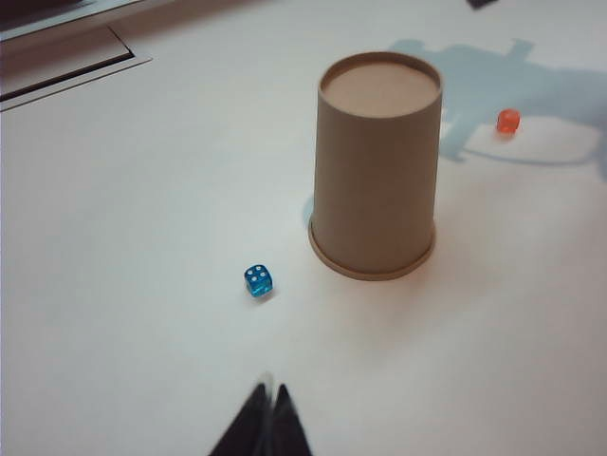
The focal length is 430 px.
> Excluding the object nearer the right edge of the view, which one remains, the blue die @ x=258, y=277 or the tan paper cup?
The blue die.
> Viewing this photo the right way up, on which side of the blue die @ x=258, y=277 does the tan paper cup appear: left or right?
Right.
